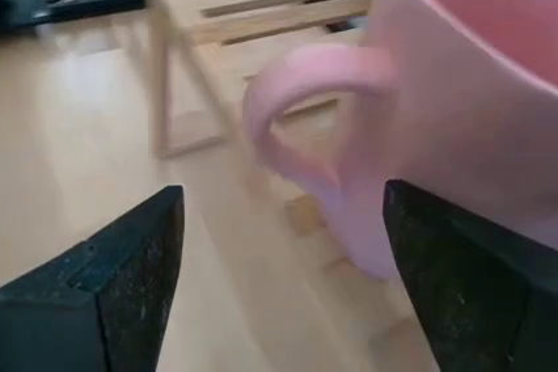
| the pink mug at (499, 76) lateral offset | 3 centimeters to the right. |
